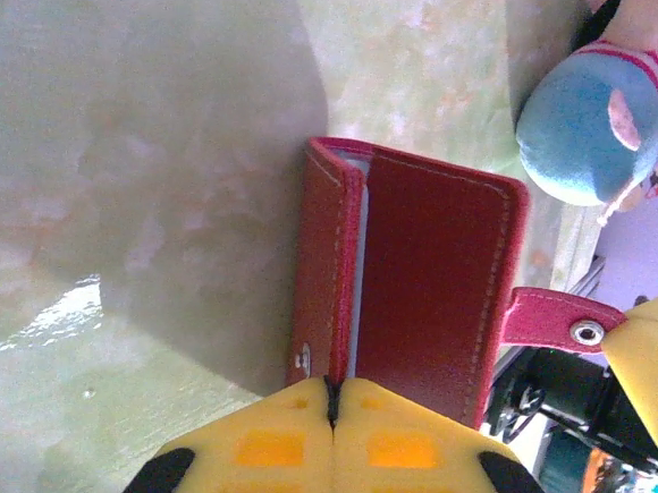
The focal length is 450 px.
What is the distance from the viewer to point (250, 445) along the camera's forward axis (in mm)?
68

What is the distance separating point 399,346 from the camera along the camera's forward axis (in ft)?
0.42

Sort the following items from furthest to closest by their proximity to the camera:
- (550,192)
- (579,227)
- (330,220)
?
(579,227), (550,192), (330,220)

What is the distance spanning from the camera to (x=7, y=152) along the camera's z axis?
3.28 inches

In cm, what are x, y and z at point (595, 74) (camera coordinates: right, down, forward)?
(13.5, -8.8, 22.2)

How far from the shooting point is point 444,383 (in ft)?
0.39

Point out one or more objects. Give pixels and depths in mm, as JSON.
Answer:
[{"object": "red card holder", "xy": [437, 282], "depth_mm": 119}]

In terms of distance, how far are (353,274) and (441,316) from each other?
0.04 meters

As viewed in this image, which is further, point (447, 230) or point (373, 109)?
point (373, 109)

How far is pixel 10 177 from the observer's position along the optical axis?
3.35 inches

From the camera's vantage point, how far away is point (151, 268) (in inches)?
4.47

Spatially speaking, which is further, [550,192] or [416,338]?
[550,192]

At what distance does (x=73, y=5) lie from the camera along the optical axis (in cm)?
8.4

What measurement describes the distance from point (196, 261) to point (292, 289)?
0.04 meters

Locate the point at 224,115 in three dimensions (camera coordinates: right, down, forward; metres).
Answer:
(-0.027, -0.034, 0.116)

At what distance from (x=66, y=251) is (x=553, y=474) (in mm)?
926

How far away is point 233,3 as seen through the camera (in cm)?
10.8

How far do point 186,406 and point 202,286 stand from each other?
0.04 meters
